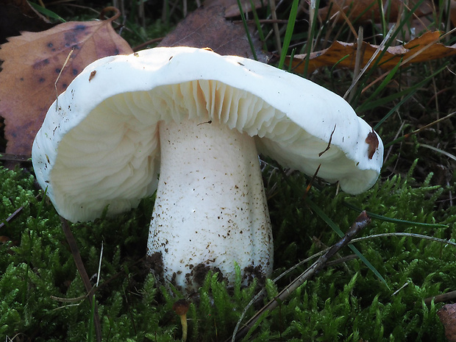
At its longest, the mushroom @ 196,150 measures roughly 9.8 cm.
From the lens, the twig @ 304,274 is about 16.6 cm away.
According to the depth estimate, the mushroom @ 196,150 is 18.6 cm from the camera.
